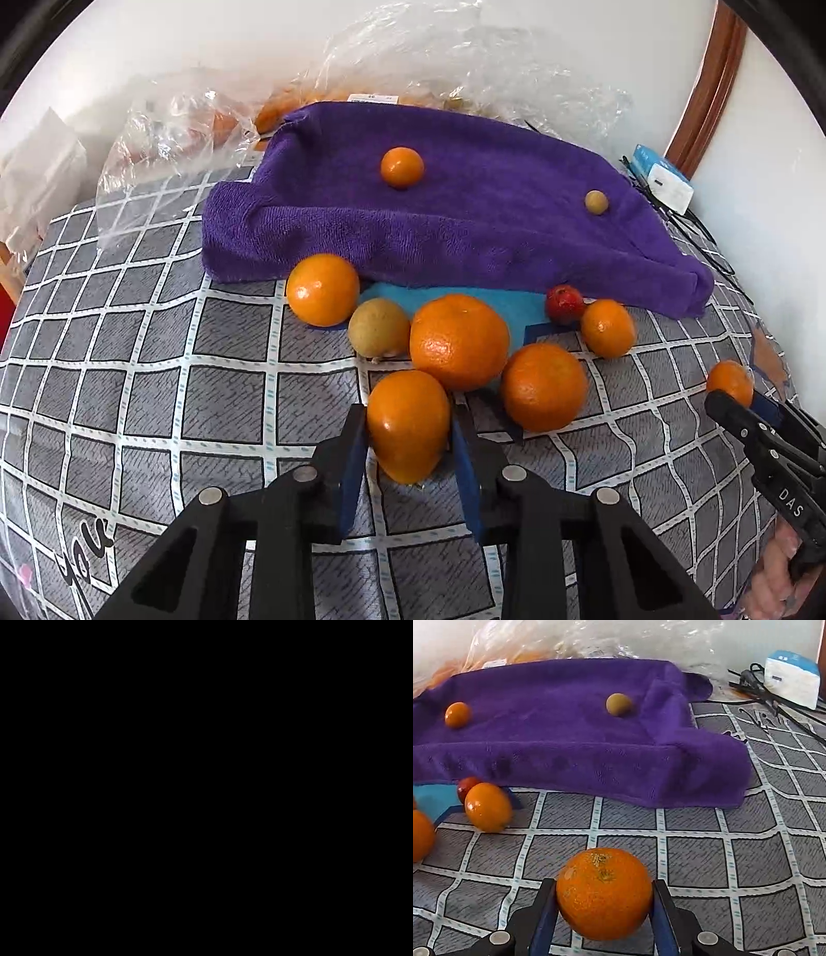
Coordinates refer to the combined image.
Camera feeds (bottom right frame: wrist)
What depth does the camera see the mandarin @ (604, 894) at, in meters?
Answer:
0.094 m
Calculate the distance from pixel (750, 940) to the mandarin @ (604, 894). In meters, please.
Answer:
0.087 m
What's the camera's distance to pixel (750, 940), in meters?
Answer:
0.115 m
